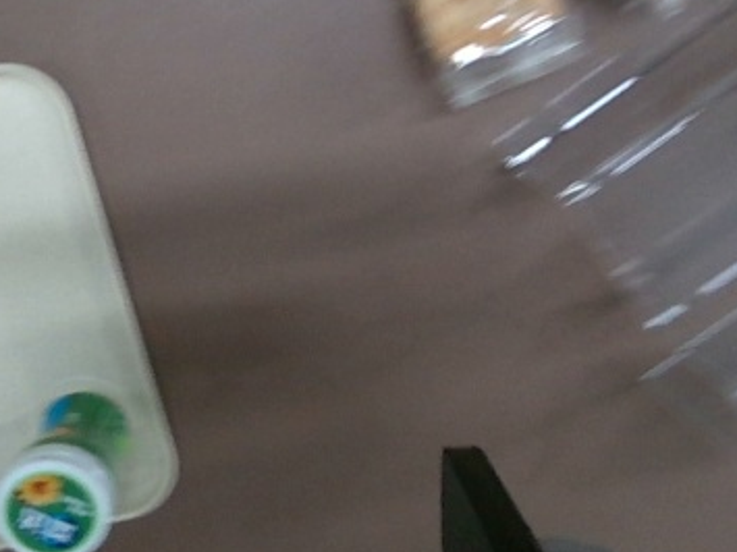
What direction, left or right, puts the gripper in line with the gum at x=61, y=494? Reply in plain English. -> Left, that's it.
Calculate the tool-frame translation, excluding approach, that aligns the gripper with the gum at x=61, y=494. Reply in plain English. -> It's 0.088 metres to the left and 0.124 metres down in the gripper's frame.
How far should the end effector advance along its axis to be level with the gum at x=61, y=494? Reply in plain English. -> Approx. 0.211 metres.
